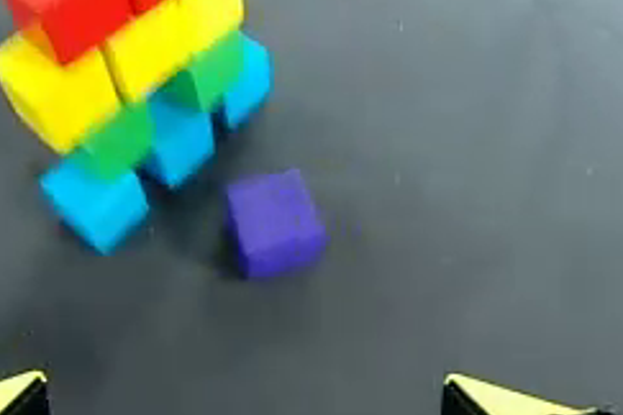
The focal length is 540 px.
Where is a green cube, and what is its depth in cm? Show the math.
Position in the image: (208, 78)
Edges: (181, 103), (242, 49)
Apparent size = √((242 - 181)² + (103 - 49)²) = 81 px
Physical size ≈ 3.5 cm
Depth = focal length × physical size / apparent size = 540 × 3.5 / 81 = 23.3 cm
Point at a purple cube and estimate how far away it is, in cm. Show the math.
Position in the image: (278, 231)
Edges: (235, 233), (317, 213)
Apparent size = √((317 - 235)² + (233 - 213)²) = 84 px
Physical size ≈ 3.2 cm
Depth = focal length × physical size / apparent size = 540 × 3.2 / 84 = 20.6 cm
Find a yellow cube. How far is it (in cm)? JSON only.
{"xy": [67, 98], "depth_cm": 17.1}
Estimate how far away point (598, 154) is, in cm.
24.8
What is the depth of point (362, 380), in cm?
20.0
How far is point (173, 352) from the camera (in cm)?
20.9
